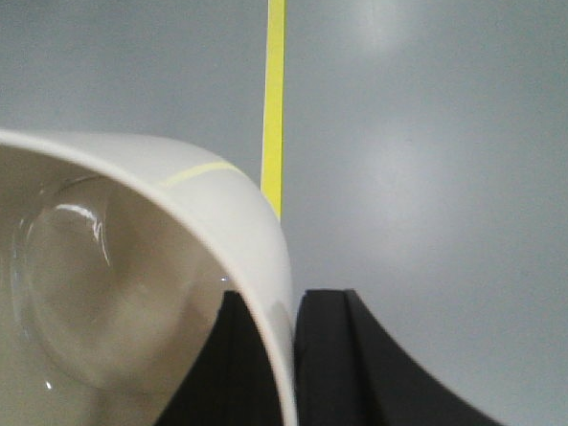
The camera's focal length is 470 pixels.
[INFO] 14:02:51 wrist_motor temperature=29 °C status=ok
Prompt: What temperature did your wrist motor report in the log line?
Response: The wrist motor reported a temperature of 29 °C.

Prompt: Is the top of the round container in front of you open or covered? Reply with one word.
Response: Open

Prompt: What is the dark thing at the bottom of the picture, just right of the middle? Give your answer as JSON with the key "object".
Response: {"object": "gripper finger"}

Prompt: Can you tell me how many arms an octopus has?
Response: Eight arms

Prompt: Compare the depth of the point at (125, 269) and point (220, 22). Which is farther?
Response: Point (220, 22).

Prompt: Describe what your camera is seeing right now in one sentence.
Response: A round, glossy off-white container is seen close up beside dark gripper fingers, over a smooth grey surface with a yellow stripe.

